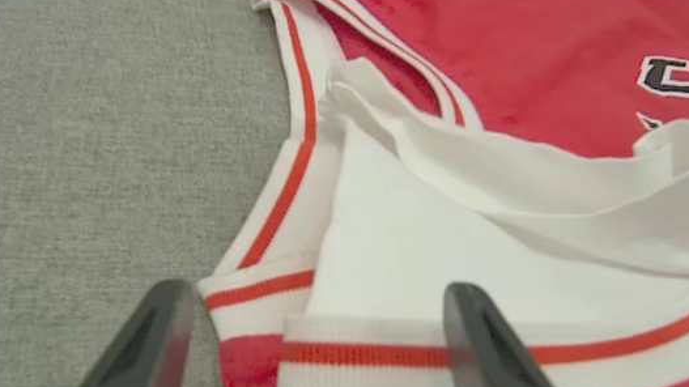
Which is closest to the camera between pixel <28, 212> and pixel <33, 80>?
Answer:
Pixel <28, 212> is closest.
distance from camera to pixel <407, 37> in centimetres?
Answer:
That's 23.9 cm.
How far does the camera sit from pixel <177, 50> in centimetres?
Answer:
Pixel <177, 50> sits about 21.8 cm away.
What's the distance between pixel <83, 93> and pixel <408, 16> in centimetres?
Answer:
About 12.5 cm.
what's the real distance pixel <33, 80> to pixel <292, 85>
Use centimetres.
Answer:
7.9 cm
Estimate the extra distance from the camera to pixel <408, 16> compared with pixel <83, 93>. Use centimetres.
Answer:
6.2 cm behind.
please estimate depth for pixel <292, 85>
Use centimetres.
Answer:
Approximately 20.8 cm.
